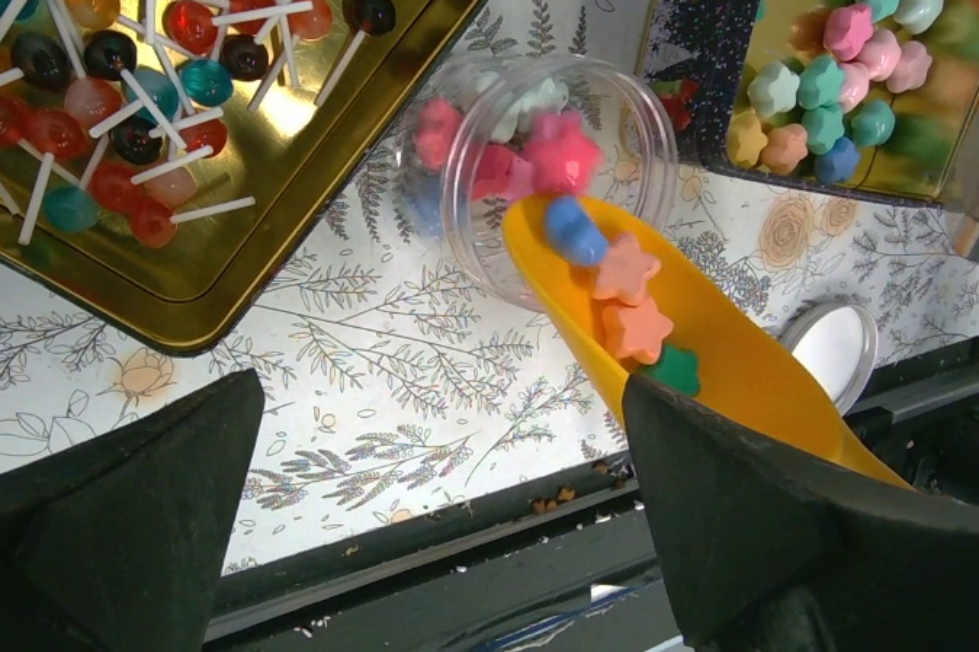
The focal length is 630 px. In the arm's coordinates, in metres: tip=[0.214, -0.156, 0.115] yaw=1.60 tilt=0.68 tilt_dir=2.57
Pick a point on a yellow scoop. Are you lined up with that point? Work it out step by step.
Yellow scoop: at (757, 386)
Where the gripper would land if lowered vertically: (326, 278)
Error right in the picture ≈ 0.111 m
Error up in the picture ≈ -0.021 m
Picture right, in the arm's axes = (cos(yaw), sin(yaw)) = (cos(1.60), sin(1.60)) = (-0.029, 1.000)
Picture up, in the arm's axes = (-sin(yaw), cos(yaw)) = (-1.000, -0.029)
Move = error right × picture right + error up × picture up = 0.111 × (-0.029, 1.000) + (-0.021) × (-1.000, -0.029) = (0.018, 0.112) m
New position = tip + move = (0.214, -0.156) + (0.018, 0.112) = (0.232, -0.044) m
Distance to move = √(0.018² + 0.112²) = 0.113 m
Lined up (within 0.02 m)? 0.113 ≥ 0.02, so no
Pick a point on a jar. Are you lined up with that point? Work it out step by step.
Jar: at (500, 92)
Where the gripper would land if lowered vertically: (326, 278)
Error right in the picture ≈ 0.046 m
Error up in the picture ≈ 0.068 m
Picture right, in the arm's axes = (cos(yaw), sin(yaw)) = (cos(1.60), sin(1.60)) = (-0.029, 1.000)
Picture up, in the arm's axes = (-sin(yaw), cos(yaw)) = (-1.000, -0.029)
Move = error right × picture right + error up × picture up = 0.046 × (-0.029, 1.000) + 0.068 × (-1.000, -0.029) = (-0.069, 0.044) m
New position = tip + move = (0.214, -0.156) + (-0.069, 0.044) = (0.145, -0.112) m
Distance to move = √((-0.069)² + 0.044²) = 0.082 m
Lined up (within 0.02 m)? 0.082 ≥ 0.02, so no
